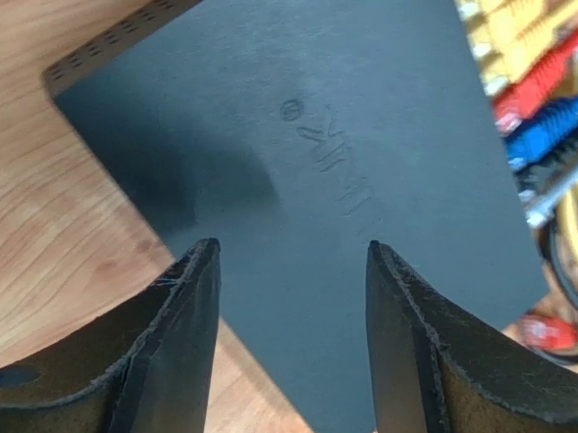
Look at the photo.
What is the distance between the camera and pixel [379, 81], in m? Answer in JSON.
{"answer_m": 0.167}

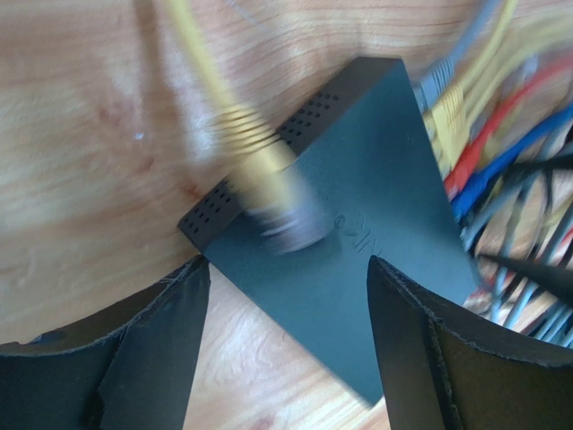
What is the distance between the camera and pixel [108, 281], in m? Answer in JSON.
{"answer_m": 0.136}

